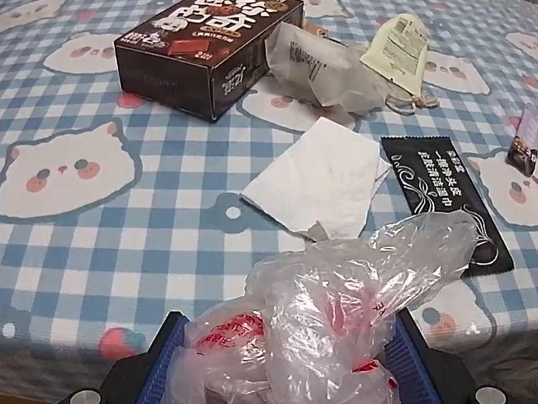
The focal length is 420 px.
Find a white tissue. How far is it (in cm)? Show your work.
Location: (324, 178)
Edges: (284, 152), (368, 212)
Size in pixels = √((368 - 284)² + (212 - 152)²) = 103 px
Actual size ≈ 6.7 cm
Depth = focal length × actual size / size in pixels = 420 × 6.7 / 103 = 27.3 cm
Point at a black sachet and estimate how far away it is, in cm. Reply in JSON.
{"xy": [445, 196], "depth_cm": 26.8}
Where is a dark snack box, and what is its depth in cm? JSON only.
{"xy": [208, 46], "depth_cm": 26.8}
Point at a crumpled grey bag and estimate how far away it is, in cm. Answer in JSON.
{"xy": [324, 74], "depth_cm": 28.2}
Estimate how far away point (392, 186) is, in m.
0.271
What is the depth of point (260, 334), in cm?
10.1
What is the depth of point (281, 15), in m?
0.316
